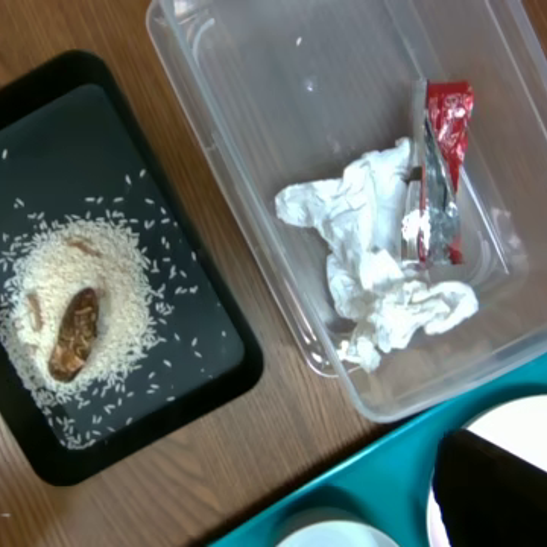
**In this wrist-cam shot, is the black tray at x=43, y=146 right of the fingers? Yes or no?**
No

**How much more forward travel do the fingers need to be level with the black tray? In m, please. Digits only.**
0.310

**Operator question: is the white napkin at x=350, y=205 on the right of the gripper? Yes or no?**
Yes

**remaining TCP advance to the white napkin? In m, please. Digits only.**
0.250

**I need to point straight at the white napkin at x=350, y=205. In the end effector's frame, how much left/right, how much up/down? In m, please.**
right: 0.100, then down: 0.033

